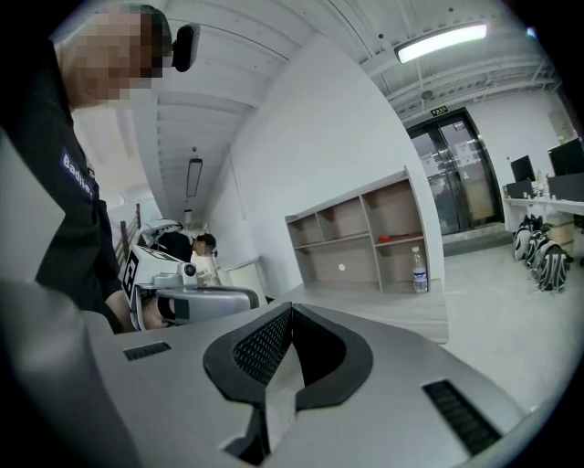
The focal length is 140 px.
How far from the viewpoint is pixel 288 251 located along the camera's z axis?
1424mm

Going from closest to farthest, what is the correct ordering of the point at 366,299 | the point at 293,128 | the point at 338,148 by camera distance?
the point at 366,299, the point at 338,148, the point at 293,128

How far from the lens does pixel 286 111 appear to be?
3.495 ft

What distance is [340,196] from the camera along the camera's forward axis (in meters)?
0.894

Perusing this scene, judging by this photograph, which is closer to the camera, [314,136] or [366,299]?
[366,299]

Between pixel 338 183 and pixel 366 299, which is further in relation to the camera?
pixel 338 183

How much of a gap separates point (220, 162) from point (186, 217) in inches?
87.79

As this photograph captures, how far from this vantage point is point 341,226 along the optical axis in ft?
3.053

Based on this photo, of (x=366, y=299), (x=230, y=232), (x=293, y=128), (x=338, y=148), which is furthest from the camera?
(x=230, y=232)

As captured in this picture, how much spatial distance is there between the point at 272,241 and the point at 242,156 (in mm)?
1275

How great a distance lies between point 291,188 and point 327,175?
0.376m

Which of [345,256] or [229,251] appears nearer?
[345,256]

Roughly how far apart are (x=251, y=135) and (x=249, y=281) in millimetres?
1766

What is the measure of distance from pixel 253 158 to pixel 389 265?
1760 mm

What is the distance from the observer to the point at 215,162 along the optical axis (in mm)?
2267

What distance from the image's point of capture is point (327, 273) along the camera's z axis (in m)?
1.098

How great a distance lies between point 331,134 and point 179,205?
13.410 ft

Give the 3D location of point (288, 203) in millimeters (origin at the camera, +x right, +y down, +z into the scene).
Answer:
(-28, -279, 1286)

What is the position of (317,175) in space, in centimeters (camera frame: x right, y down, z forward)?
(19.4, -43.8, 100.9)

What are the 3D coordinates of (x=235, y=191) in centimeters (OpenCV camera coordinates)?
(-88.1, -65.5, 205.1)

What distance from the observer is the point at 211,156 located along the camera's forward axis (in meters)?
2.076

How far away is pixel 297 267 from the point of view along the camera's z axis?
137.5cm

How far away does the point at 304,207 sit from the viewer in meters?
1.161
